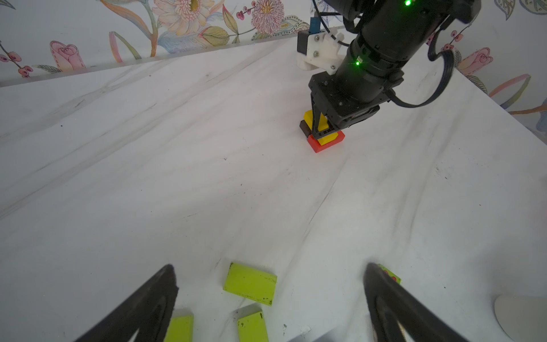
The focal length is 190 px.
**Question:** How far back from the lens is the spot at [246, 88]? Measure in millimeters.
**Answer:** around 405 millimeters

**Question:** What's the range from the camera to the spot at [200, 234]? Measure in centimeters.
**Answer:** around 26.6 centimeters

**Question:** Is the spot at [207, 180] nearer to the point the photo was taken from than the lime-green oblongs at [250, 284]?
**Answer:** nope

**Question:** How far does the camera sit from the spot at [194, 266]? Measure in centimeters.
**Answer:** around 24.8 centimeters

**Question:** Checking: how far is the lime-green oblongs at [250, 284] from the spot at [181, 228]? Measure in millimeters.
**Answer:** around 119 millimeters

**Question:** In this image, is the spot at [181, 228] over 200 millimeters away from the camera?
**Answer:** yep

